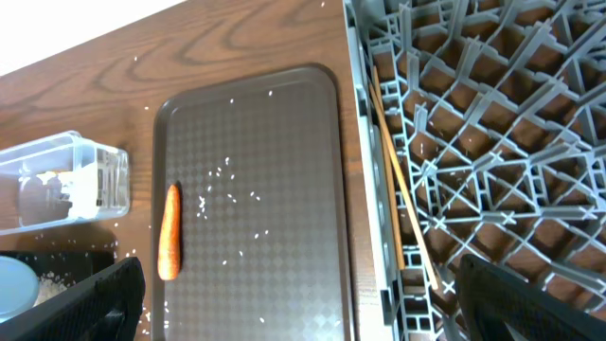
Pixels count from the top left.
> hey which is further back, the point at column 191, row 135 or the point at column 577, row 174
The point at column 191, row 135.
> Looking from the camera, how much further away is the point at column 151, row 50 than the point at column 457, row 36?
189 mm.
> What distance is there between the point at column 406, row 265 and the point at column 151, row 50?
534 mm.
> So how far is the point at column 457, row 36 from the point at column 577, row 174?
190 mm.
